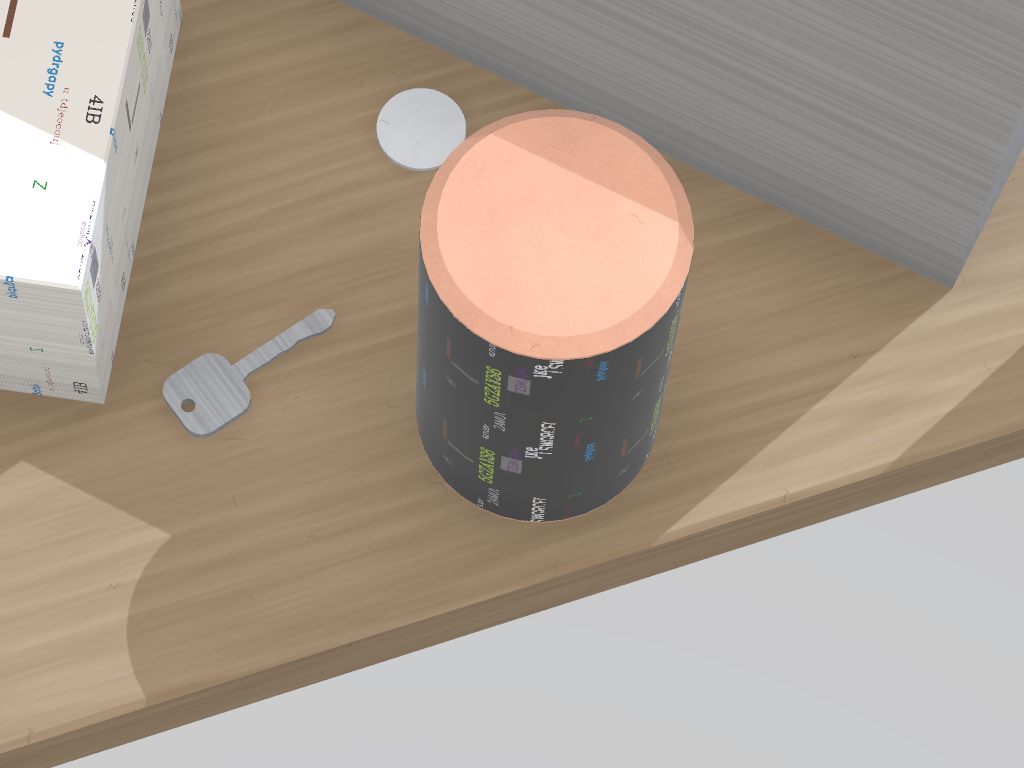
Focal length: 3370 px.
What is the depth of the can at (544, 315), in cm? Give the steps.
True span: about 6.5 cm
Opposite edges: (418, 312), (679, 319)
Apparent span = sqrt((679 - 418)^2 + (319 - 312)^2) = 261 px
Distance from the camera = focal length * true span / apparent span = 3370 * 6.5 / 261 = 83.9 cm
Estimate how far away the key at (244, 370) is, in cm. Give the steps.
True span: about 5.2 cm
Opposite edges: (175, 415), (334, 313)
Apparent span = sqrt((334 - 175)^2 + (415 - 313)^2) = 189 px
Distance from the camera = focal length * true span / apparent span = 3370 * 5.2 / 189 = 92.7 cm
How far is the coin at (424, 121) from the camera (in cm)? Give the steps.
True span: about 2.5 cm
Opposite edges: (391, 159), (447, 96)
Apparent span = sqrt((447 - 391)^2 + (159 - 96)^2) = 84 px
Distance from the camera = focal length * true span / apparent span = 3370 * 2.5 / 84 = 100.3 cm
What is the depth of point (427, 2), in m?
0.939
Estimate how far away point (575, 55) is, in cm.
92.4
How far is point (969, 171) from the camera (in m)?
0.875
